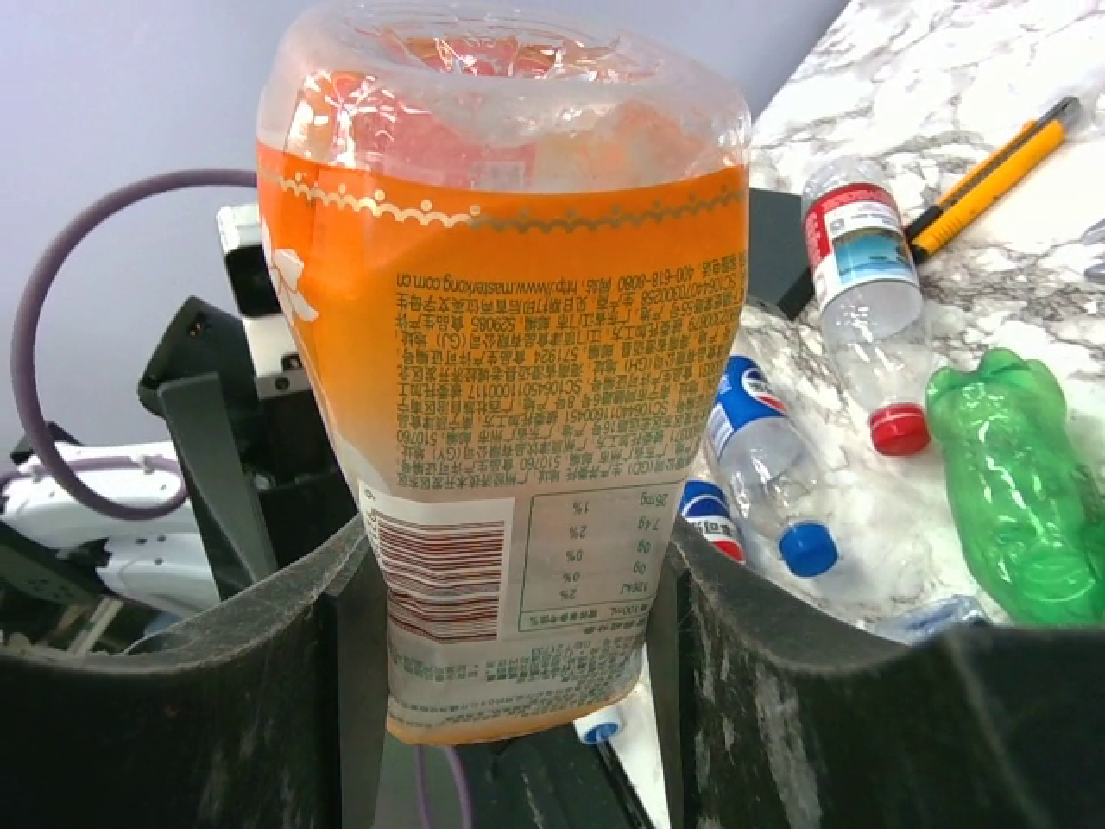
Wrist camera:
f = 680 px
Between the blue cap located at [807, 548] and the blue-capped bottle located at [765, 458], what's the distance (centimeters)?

7.3

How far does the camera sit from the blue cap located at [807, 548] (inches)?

15.2

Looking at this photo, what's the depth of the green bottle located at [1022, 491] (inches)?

12.0

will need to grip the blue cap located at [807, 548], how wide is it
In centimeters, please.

2.8

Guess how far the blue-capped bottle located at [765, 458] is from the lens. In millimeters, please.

440

